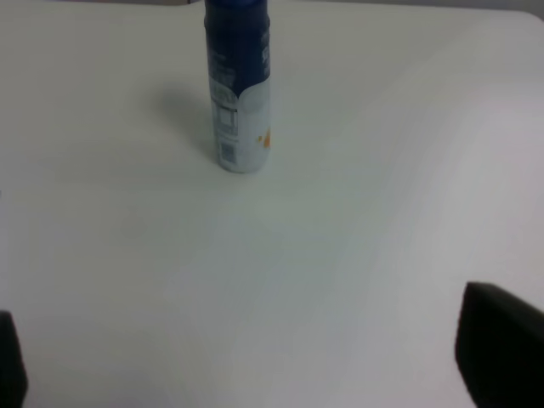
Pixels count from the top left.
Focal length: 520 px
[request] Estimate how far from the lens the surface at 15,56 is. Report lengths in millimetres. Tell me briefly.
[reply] I'd estimate 543 mm.
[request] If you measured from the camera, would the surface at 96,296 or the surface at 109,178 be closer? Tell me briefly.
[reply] Closer: the surface at 96,296
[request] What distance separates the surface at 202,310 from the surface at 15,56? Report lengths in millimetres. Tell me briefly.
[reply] It's about 356 mm.
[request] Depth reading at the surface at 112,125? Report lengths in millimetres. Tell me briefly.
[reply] Approximately 489 mm.
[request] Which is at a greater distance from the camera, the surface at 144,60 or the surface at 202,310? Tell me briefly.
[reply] It's the surface at 144,60.
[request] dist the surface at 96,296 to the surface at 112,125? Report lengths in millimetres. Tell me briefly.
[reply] roughly 176 mm
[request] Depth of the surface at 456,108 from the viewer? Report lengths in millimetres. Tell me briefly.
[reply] I'd say 505 mm.
